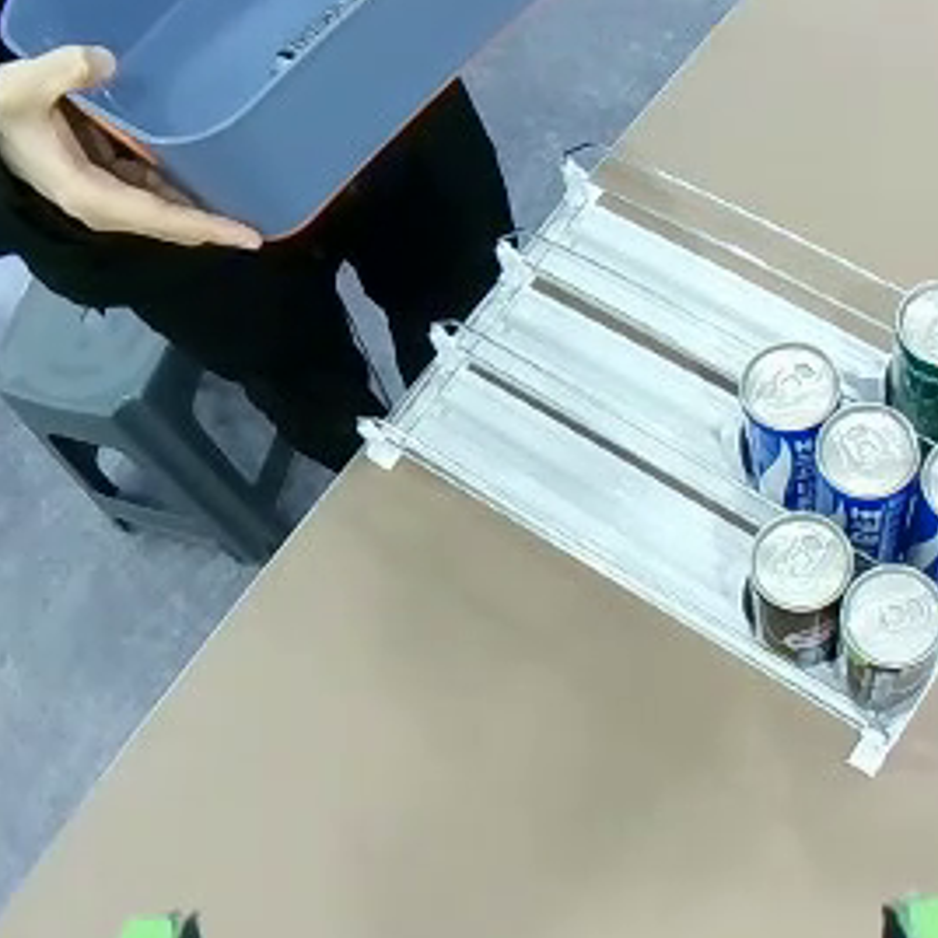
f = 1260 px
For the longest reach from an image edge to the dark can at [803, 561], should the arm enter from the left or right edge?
left
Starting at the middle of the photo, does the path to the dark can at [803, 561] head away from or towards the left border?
away from
